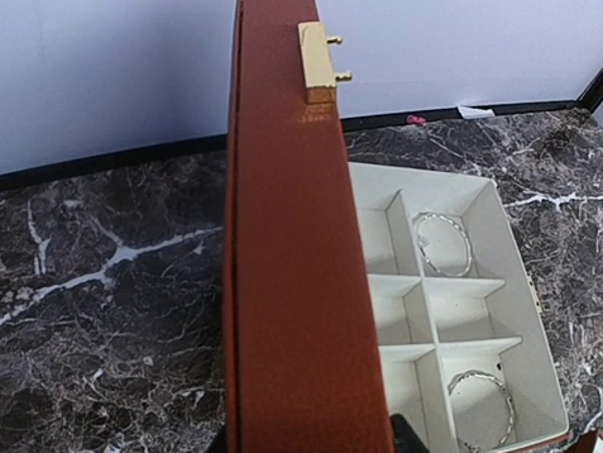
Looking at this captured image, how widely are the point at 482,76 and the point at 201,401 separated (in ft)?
1.619

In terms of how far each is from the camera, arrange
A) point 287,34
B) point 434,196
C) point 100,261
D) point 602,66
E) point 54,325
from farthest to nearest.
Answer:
point 602,66, point 434,196, point 100,261, point 54,325, point 287,34

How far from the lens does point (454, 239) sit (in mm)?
381

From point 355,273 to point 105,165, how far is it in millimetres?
332

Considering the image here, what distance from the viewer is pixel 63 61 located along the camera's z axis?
0.909 ft

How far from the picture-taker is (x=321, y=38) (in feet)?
0.388

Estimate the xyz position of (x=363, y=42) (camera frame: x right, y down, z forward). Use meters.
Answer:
(0.059, -0.175, 0.387)

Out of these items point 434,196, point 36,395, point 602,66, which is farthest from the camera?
point 602,66

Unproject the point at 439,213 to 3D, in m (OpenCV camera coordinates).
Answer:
(0.128, -0.012, 0.390)

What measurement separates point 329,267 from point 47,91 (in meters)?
0.312

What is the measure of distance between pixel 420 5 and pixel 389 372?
0.330 m

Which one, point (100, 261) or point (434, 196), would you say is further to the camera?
point (434, 196)

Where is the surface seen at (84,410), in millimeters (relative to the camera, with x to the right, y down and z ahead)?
(-142, 122, 243)

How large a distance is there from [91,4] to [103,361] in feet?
0.806

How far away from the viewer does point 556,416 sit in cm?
25.1

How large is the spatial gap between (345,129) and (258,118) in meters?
0.365

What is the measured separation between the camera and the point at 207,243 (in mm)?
334

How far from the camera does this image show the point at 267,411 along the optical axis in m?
0.071

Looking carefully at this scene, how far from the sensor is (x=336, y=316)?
0.081 meters

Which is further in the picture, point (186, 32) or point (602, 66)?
point (602, 66)

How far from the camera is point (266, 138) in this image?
4.08 inches

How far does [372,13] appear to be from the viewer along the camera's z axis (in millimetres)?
360

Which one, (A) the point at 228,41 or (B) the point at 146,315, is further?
(A) the point at 228,41
